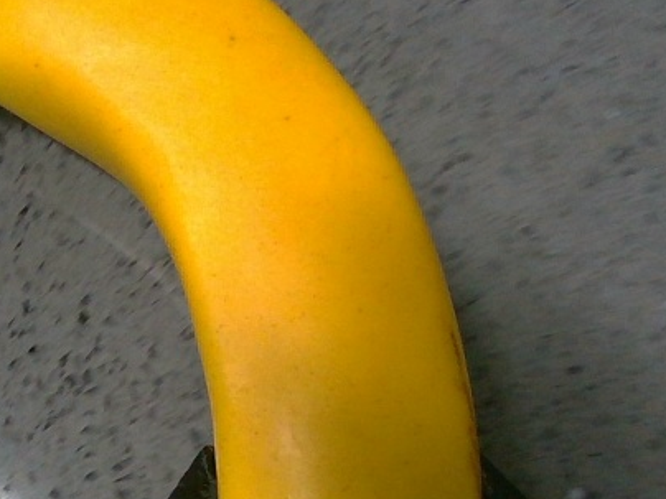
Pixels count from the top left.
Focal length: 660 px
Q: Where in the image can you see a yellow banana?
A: (289, 325)
